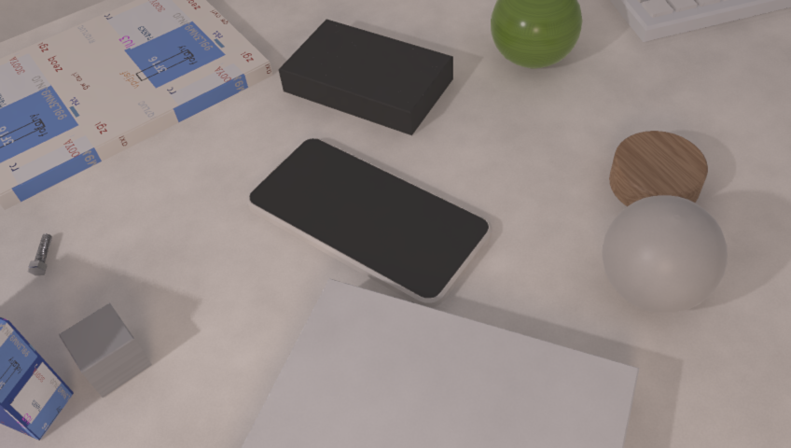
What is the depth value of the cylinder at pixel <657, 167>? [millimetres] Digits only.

438

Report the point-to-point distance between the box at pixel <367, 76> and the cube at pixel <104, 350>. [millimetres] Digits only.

246

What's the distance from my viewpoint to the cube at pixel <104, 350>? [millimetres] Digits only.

374

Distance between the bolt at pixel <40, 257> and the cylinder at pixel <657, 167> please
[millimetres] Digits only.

370

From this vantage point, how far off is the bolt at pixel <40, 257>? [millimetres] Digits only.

442

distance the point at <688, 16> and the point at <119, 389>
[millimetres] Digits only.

453

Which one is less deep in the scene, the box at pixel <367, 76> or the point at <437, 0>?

box at pixel <367, 76>

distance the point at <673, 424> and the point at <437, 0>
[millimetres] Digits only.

372

